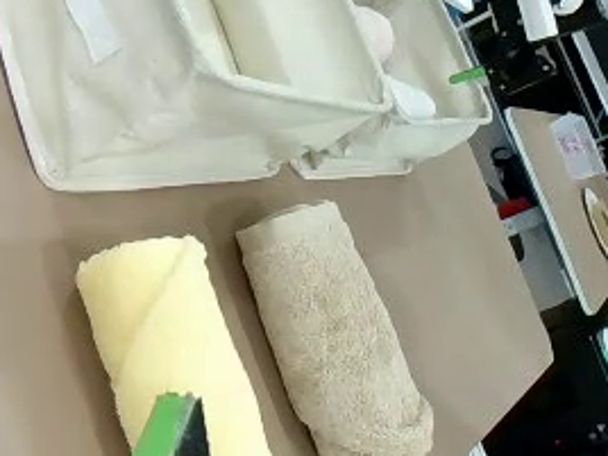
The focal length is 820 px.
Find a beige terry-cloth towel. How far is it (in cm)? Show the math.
Pixel: (355, 395)
Edge pixels: (279, 371), (389, 321)
Size in pixels = √((389 - 279)² + (371 - 321)²) = 121 px
Physical size ≈ 8.8 cm
Distance = focal length × physical size / size in pixels = 820 × 8.8 / 121 = 59.6 cm
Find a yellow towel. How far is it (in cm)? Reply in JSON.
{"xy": [159, 325], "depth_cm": 41.8}
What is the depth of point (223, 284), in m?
0.584
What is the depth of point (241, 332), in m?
0.578
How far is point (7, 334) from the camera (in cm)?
39.1
